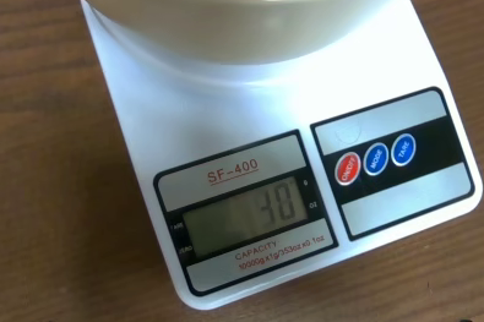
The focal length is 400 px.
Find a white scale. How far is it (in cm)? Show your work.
Position in the image: (302, 154)
Opposite edges: (131, 159), (435, 58)
Size in pixels = √((435 - 131)² + (159 - 58)²) = 320 px
True size ≈ 14.7 cm
Depth = focal length · true size / size in pixels = 400 · 14.7 / 320 = 18.4 cm
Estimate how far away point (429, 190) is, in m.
0.183
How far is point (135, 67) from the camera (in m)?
0.169
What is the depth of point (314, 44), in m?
0.165
